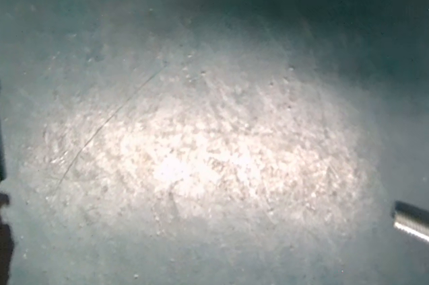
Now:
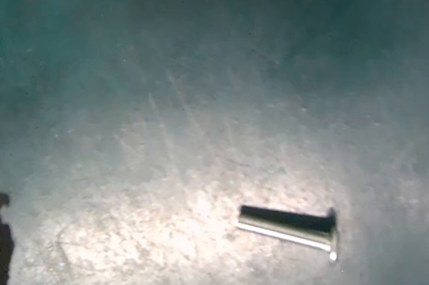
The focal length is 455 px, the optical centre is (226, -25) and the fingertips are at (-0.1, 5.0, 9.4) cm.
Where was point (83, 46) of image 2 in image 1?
out of view
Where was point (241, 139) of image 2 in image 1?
[415, 127]
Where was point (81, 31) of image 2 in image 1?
out of view
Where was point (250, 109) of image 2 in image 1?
out of view
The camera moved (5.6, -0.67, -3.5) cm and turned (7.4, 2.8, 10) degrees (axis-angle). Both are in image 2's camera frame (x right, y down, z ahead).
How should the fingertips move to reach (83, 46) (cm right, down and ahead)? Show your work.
Match in image 1: out of view, so can't triangulate
Depth by eye ≈ 18.2 cm
Right of the camera = (x - centre x) * depth / focal length = (83 - 226) * 18.2 / 455 = -5.7 cm
Down from the camera = (y - centre y) * depth / focal length = (46 - (-25)) * 18.2 / 455 = 2.8 cm
Offset = (right, down, depth) - fingertips = (-5.7, 2.8, 18.2) - (-0.1, 5.0, 9.4) = (-5.6, -2.2, 8.8) cm
Between the fingers? no
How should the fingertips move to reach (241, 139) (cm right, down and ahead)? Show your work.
Match in image 1: (415, 127)
Lens distortion: small
With the camera's turn undone = (415, 127) rotated by (-7.4, -2.8, -10) degrees = (427, 156)
Parallax in x = 427 - 241 = 186 px
Pixels from centre = 427 - 226 = 201 px
Depth = (focal length * move right - pixels from centre * move ahead) / parallax = (455 * 5.6 - 201 * (-3.5)) / 186 = (2548 - (-703.5)) / 186 = 3251.5 / 186 = 17.5 cm
Right of the camera ≈ 0.6 cm
Down from the camera ≈ 5.9 cm
Offset = (right, down, depth) - fingertips = (0.6, 5.9, 17.5) - (-0.1, 5.0, 9.4) = (0.7, 0.9, 8.1) cm
Between the fingers? no
